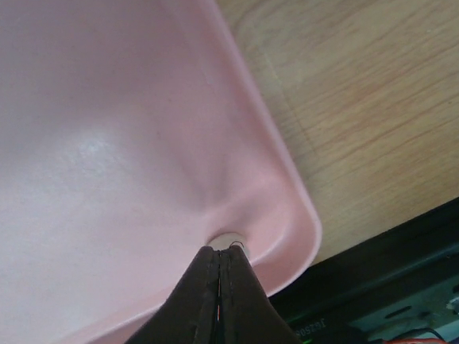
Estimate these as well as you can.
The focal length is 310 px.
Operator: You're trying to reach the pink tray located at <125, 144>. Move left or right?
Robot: left
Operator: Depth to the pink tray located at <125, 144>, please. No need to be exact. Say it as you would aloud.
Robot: nine centimetres
